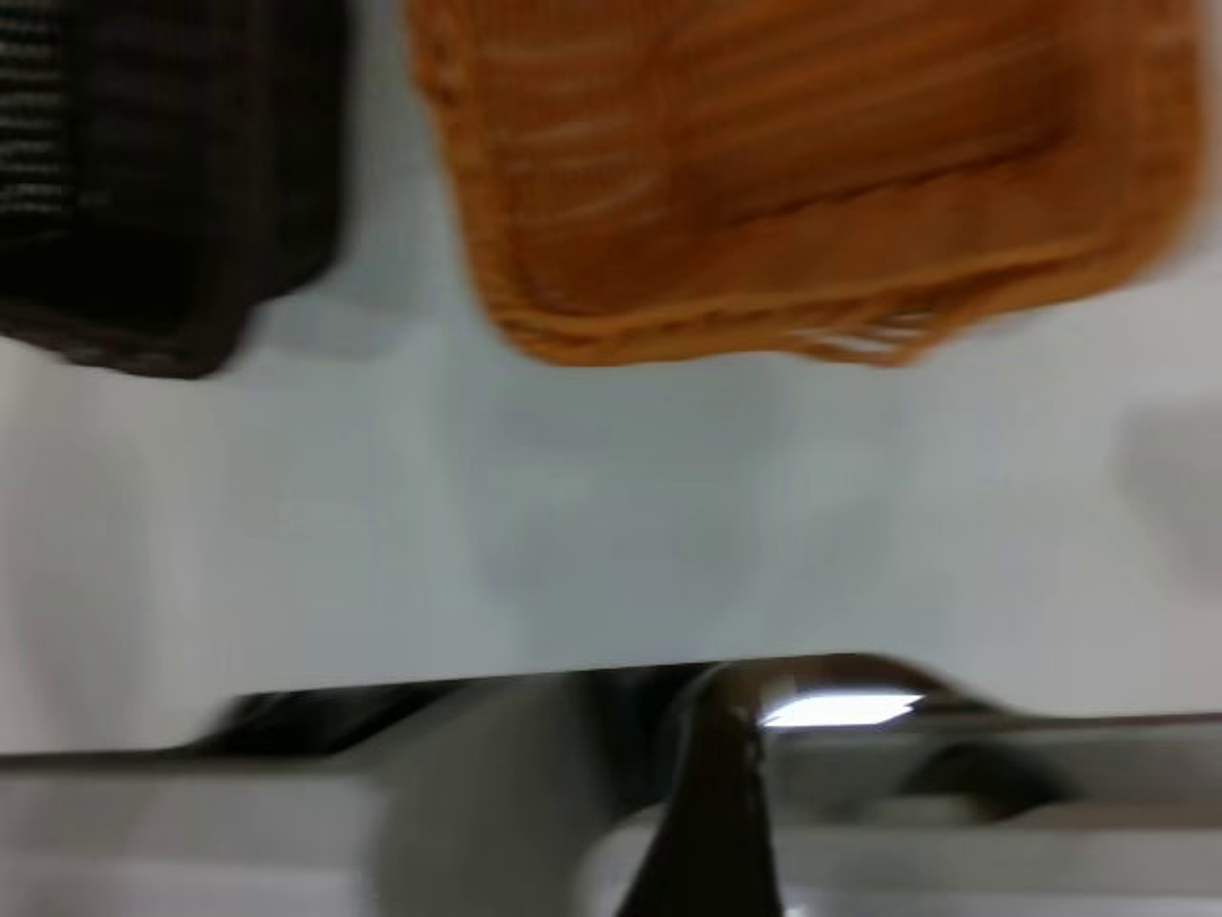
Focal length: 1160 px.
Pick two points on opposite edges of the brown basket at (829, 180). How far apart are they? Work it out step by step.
Actual size ≈ 21.6 cm
Opposite edges: (455, 182), (1196, 182)
Size in pixels = 1196 − 455 = 741 px
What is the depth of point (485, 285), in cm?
37.8
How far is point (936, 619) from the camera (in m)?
0.396
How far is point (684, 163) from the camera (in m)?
0.403
